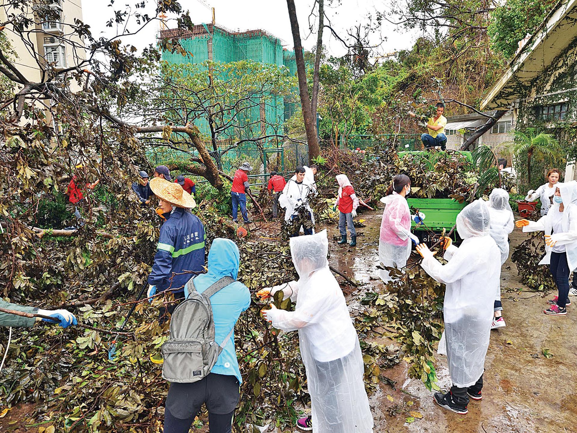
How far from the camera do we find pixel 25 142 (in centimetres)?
359

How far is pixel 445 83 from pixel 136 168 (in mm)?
19160

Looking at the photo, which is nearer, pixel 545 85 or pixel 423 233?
pixel 423 233

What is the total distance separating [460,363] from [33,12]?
747cm

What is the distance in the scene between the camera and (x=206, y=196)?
35.3ft

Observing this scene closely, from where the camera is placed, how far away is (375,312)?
3735 mm

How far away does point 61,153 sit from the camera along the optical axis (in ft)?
13.1

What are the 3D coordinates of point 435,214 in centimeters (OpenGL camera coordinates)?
(238, 2, -635)

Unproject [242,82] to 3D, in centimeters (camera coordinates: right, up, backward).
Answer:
(-146, 429, -1255)

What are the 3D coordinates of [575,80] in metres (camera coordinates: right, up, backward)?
(6.72, 3.19, -9.16)

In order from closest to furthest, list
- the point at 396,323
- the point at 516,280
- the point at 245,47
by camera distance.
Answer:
the point at 396,323 < the point at 516,280 < the point at 245,47

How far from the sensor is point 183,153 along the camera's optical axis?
1258cm

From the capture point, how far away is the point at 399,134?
9.93m

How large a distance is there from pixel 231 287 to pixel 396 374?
2.35 m

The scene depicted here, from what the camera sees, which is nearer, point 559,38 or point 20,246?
point 20,246

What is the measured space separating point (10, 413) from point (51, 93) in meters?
3.01

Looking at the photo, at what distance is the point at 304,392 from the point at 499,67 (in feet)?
63.9

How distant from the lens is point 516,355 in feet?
13.6

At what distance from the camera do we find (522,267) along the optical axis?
6123mm

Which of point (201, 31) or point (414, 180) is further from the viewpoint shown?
point (201, 31)

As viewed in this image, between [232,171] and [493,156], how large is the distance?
8384 mm

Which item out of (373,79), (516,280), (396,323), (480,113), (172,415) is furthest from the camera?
(373,79)

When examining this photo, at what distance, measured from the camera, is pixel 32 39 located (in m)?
20.7
